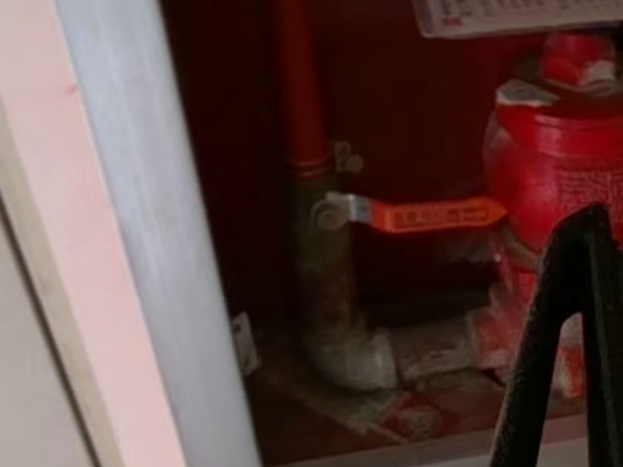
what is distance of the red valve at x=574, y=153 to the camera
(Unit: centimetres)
50.7 centimetres
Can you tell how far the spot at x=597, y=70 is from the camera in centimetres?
50.8 centimetres
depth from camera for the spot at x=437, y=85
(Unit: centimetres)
61.6 centimetres
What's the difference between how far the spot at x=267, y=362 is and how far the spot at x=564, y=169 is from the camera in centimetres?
15.4 centimetres
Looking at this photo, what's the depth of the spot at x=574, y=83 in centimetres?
51.1 centimetres
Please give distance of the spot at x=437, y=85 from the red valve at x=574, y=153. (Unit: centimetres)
13.5 centimetres
